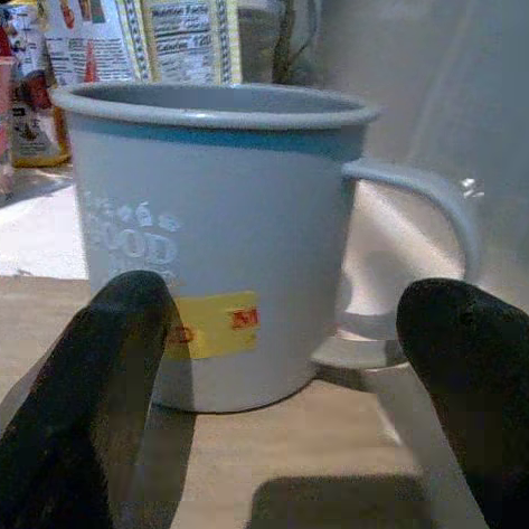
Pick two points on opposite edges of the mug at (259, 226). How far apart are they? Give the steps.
True size ≈ 9.1 cm
Edges: (86, 262), (456, 187)
Apparent size = √((456 − 86)² + (262 − 187)²) = 378 px
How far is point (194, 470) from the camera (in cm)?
10.7
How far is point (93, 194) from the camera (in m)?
0.104
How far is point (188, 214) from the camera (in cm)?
9.4
